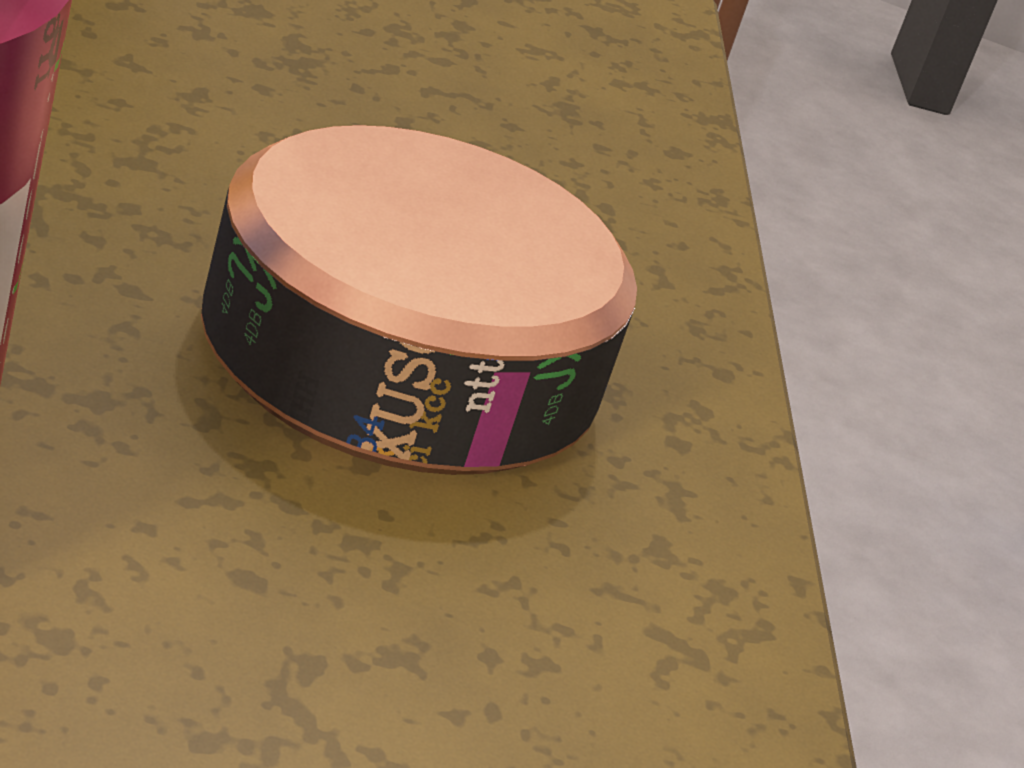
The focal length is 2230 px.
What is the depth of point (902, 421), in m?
2.147
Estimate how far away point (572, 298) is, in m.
0.436
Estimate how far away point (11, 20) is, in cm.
30.7
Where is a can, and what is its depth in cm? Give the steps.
Location: (416, 299)
Opposite edges: (216, 241), (615, 361)
Size in the image = sqrt((615 - 216)**2 + (361 - 241)**2) = 417 px
Actual size ~ 8.2 cm
Distance = focal length * actual size / size in the image = 2230 * 8.2 / 417 = 43.9 cm
